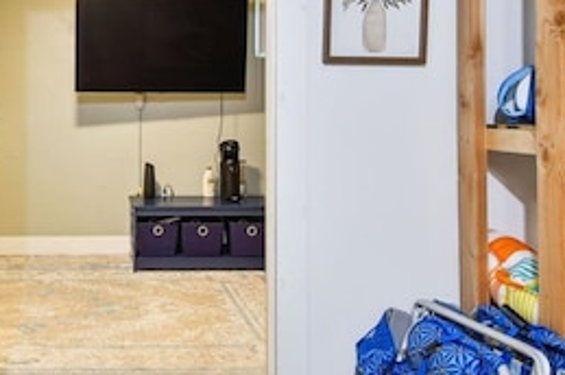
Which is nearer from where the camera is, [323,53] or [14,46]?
[323,53]

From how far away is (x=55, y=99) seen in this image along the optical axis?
507 cm

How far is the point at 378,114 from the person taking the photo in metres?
2.11

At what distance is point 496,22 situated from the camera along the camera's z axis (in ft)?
7.07

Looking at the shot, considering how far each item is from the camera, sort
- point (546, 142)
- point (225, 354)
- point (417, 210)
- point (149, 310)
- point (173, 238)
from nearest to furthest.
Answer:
point (546, 142) → point (417, 210) → point (225, 354) → point (149, 310) → point (173, 238)

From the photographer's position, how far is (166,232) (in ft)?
15.8

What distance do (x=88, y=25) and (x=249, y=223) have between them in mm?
1698

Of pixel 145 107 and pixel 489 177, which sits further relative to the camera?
pixel 145 107

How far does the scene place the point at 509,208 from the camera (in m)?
2.23

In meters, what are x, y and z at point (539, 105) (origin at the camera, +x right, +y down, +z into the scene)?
(0.54, -0.19, 1.77)

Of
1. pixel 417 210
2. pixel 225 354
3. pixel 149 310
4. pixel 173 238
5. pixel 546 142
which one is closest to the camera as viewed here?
pixel 546 142

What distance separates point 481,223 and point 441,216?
12 cm

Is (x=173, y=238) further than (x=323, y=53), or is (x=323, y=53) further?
(x=173, y=238)

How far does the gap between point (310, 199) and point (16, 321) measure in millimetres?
2179

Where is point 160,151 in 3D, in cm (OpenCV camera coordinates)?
(-87, -25, 533)

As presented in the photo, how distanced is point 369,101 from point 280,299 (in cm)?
58

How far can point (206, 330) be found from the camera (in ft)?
12.2

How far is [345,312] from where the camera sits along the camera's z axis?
85.1 inches

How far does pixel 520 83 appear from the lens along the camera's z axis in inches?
74.6

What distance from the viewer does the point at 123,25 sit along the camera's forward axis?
4983 millimetres

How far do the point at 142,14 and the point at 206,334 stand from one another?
238 centimetres

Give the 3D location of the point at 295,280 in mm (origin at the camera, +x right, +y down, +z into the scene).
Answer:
(24, 241, 2109)

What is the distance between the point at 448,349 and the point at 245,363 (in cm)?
163
